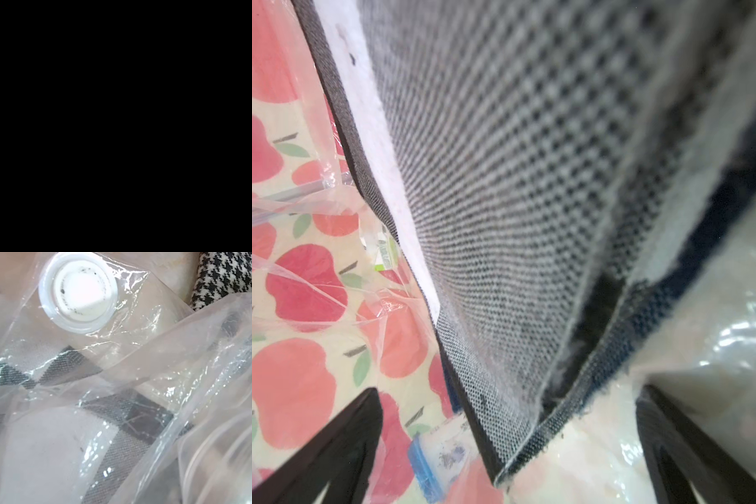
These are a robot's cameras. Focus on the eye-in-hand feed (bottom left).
The z-distance from the camera to pixel <229, 264> is 41.2 cm.
Relative to the camera, pixel <191, 286> sits at a depth of 43.4 cm.
In camera coordinates, pixel <209, 280> has a depth of 39.4 cm.
The camera sees pixel <141, 258> at a depth of 42.4 cm.
